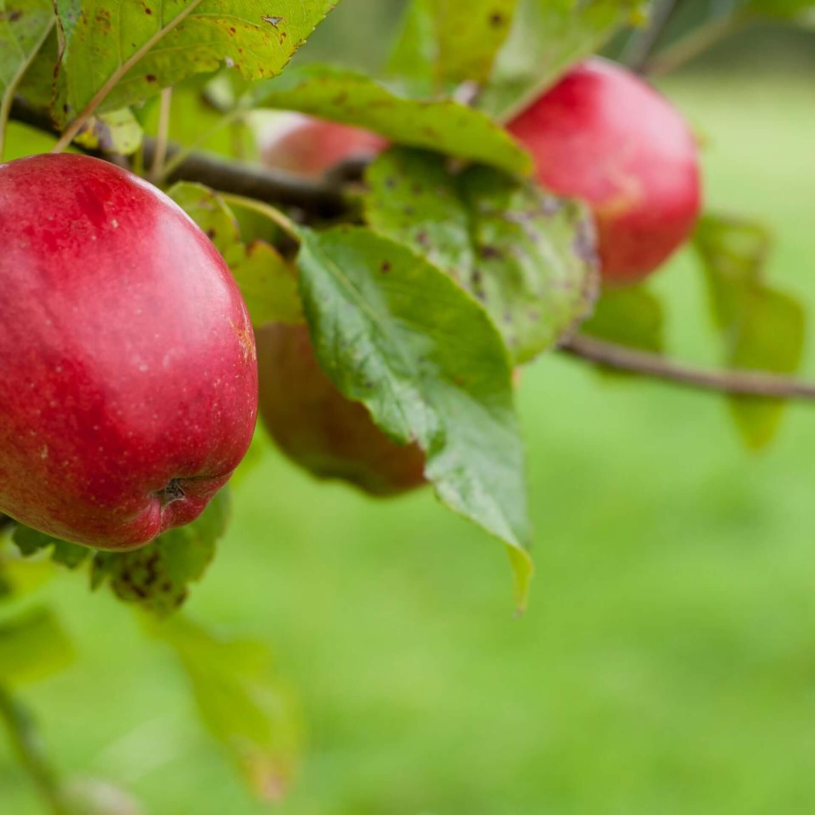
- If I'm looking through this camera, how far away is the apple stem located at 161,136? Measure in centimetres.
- about 37.1 centimetres
